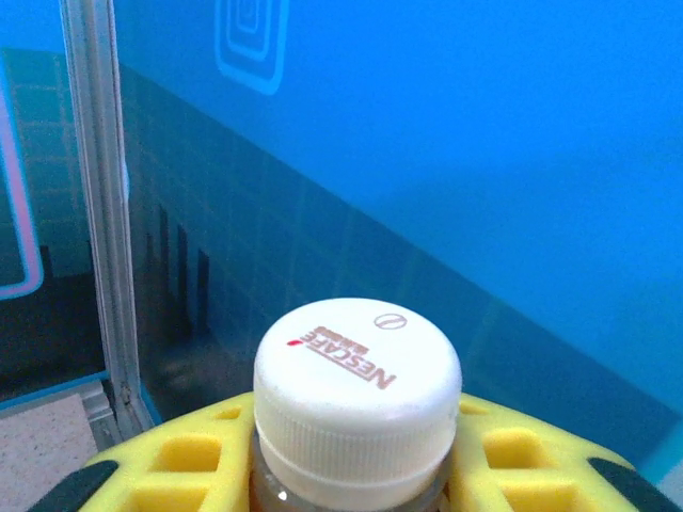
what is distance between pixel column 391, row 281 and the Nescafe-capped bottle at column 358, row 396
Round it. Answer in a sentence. Measured in 3D, the distance from pixel column 391, row 281 to the Nescafe-capped bottle at column 358, row 396 is 12 centimeters.
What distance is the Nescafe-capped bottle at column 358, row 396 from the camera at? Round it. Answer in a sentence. The estimated depth of the Nescafe-capped bottle at column 358, row 396 from the camera is 6 centimeters.
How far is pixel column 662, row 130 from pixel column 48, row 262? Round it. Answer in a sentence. Pixel column 48, row 262 lies at a distance from pixel column 662, row 130 of about 56 centimeters.
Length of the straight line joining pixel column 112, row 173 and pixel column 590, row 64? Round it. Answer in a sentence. In the real scene, pixel column 112, row 173 and pixel column 590, row 64 are separated by 46 centimeters, point to point.
